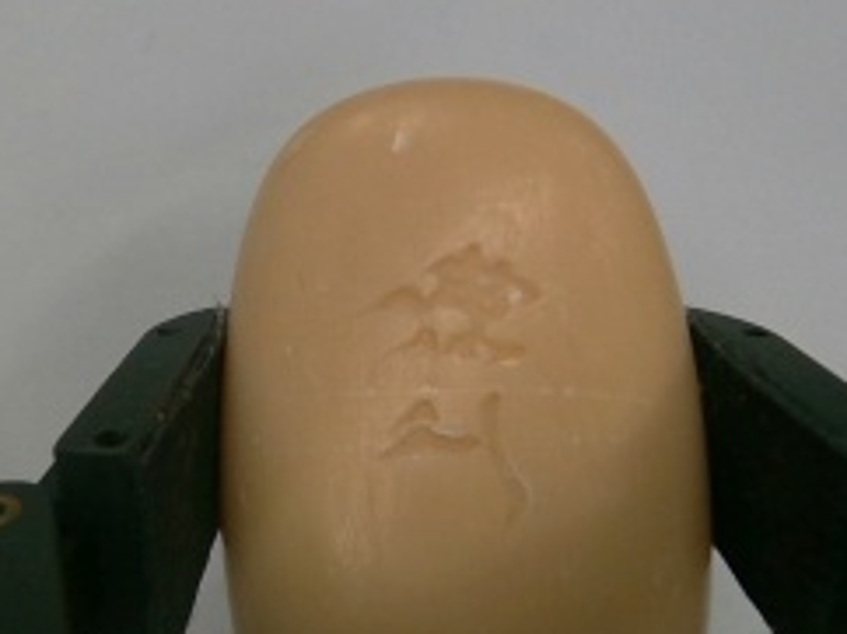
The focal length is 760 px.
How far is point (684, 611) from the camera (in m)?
0.078
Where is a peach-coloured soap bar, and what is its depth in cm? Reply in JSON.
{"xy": [467, 527], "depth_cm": 7.3}
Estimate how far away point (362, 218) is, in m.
0.084
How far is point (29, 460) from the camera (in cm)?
16.1
